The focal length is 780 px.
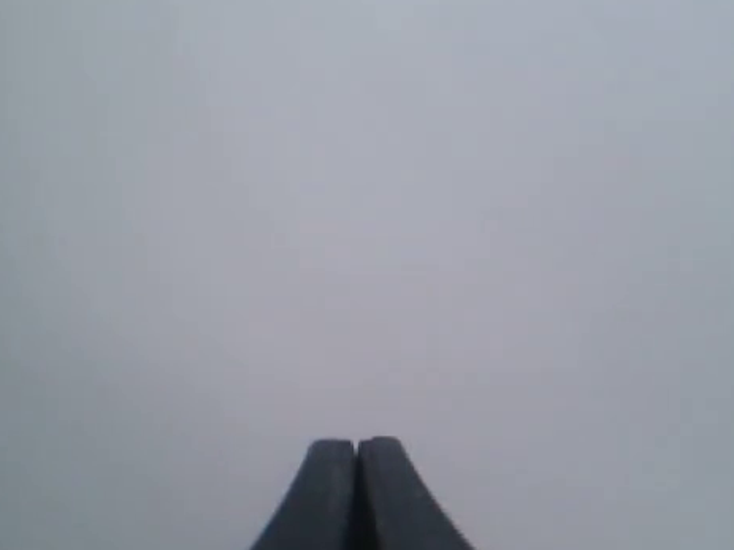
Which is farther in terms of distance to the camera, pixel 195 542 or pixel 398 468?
pixel 195 542

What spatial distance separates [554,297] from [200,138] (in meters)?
0.288

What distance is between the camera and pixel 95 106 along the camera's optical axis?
0.578 metres

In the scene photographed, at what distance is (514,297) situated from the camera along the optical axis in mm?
585

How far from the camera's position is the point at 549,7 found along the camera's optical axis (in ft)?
1.898

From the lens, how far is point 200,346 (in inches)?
22.85

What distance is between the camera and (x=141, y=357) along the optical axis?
0.579 m

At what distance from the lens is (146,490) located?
0.578 metres

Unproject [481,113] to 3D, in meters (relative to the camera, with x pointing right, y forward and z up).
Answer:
(0.084, 0.581, 0.120)

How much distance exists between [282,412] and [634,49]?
0.371 m

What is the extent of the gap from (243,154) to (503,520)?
336mm

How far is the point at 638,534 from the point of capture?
1.935ft

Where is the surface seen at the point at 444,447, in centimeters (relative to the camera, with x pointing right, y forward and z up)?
(5.8, 58.7, -13.0)

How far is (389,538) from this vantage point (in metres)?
0.087

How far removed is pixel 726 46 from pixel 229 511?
498 millimetres

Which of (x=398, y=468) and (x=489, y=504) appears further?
(x=489, y=504)

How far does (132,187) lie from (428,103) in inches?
9.01

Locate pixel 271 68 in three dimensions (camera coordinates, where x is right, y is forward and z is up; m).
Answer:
(-0.071, 0.579, 0.153)

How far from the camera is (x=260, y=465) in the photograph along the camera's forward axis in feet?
1.899

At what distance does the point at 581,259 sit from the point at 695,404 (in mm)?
137
